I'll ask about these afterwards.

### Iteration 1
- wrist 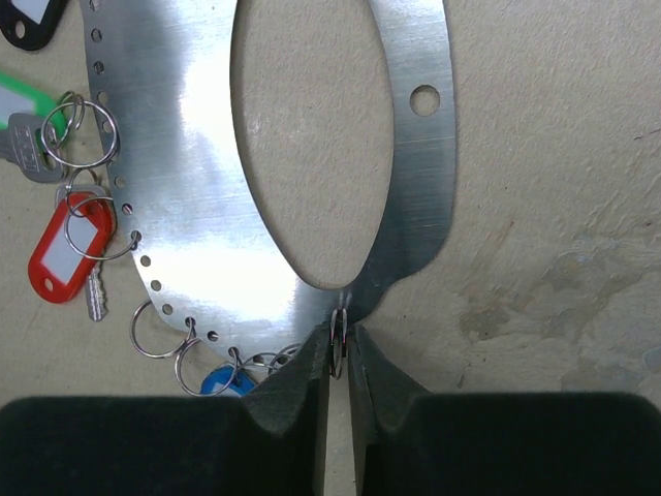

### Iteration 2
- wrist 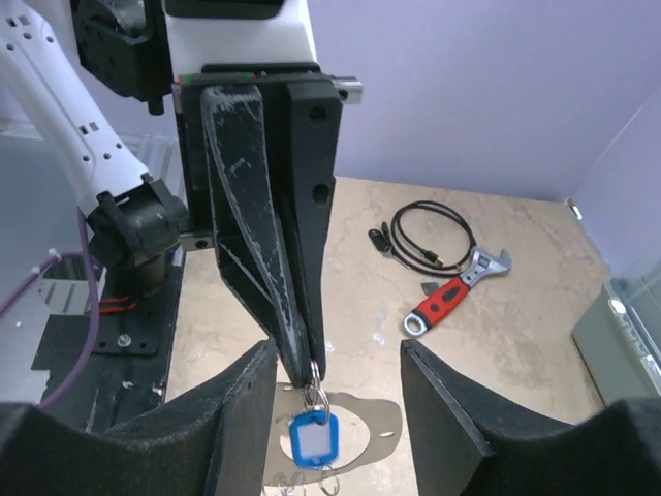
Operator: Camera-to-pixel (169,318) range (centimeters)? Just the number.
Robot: 52.8
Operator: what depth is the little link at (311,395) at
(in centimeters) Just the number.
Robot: 19.6
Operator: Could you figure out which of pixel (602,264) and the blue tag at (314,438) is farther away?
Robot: pixel (602,264)
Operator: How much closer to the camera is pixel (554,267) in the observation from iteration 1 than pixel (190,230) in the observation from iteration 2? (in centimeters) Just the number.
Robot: 9.1
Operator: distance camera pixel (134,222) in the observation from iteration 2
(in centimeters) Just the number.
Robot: 43.5
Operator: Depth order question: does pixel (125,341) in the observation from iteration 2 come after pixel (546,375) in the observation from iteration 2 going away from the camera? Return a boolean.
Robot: false
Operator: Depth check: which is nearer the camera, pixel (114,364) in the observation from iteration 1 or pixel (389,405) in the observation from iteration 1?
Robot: pixel (389,405) in the observation from iteration 1
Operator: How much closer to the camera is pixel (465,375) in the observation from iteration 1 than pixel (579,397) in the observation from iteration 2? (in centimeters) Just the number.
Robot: 42.6
